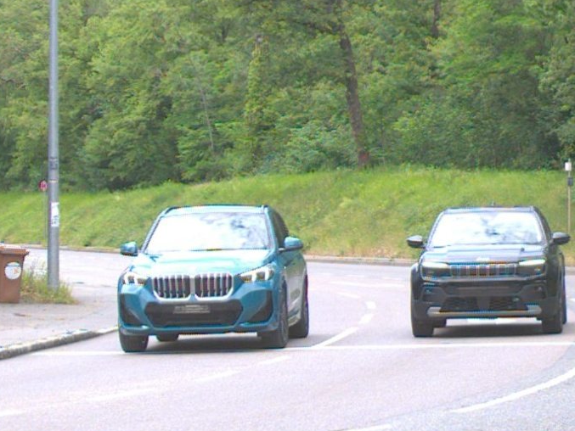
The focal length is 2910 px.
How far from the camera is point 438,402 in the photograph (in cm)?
2261

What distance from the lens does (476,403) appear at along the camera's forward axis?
22748mm

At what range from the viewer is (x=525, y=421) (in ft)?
67.7

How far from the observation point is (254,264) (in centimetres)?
3184
